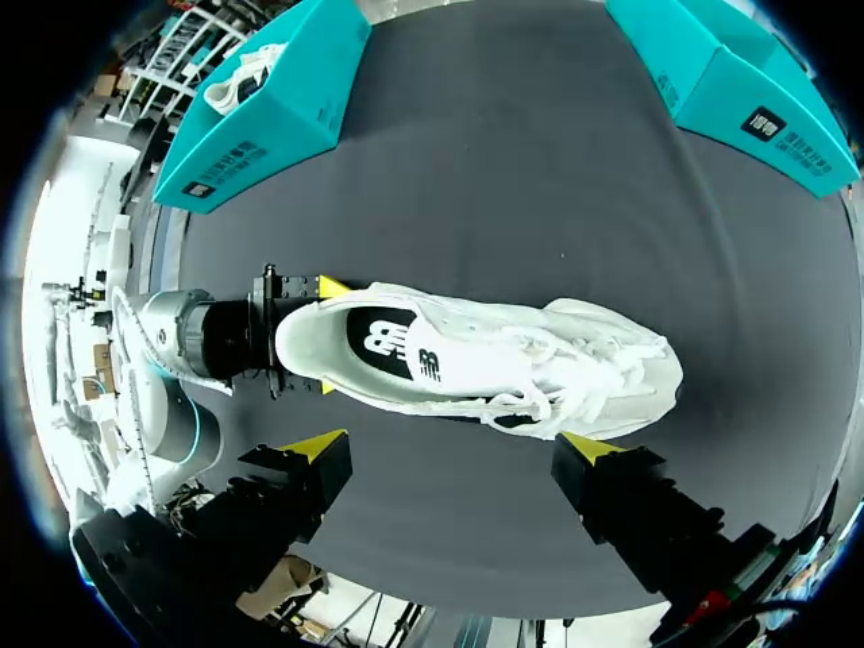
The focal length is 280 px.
Using depth, how far is the insole near (392, 344) from the shoe near (542, 365), in millimeters? Tell me briefly. -> Estimated: 121 mm.
Does the shoe near (542, 365) have a width larger than 30 mm? (Y/N) -> Y.
How far does the camera sit from the insole near (392, 344), in millimeters? Tell me briefly. -> The insole near (392, 344) sits about 221 mm away.
